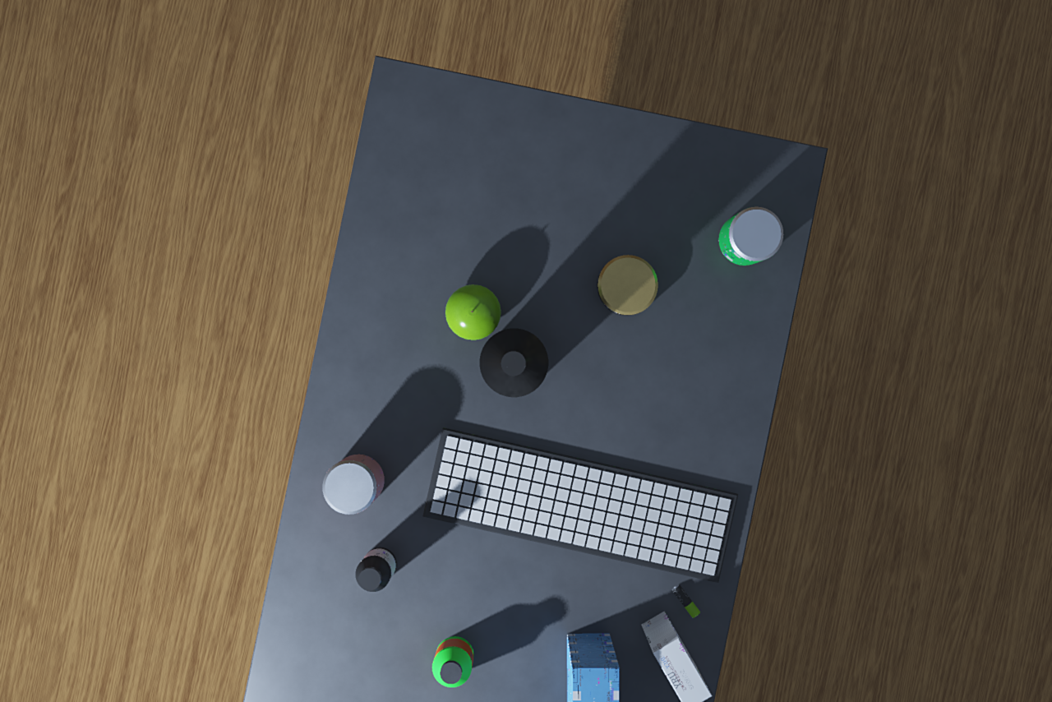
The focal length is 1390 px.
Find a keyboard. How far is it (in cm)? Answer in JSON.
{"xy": [580, 505], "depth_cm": 198.5}
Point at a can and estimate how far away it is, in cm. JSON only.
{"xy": [352, 484], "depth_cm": 188.9}
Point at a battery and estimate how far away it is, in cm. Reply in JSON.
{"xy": [685, 601], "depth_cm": 198.5}
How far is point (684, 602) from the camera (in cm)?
198.6
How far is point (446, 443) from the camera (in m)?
1.982
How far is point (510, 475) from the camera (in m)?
1.985
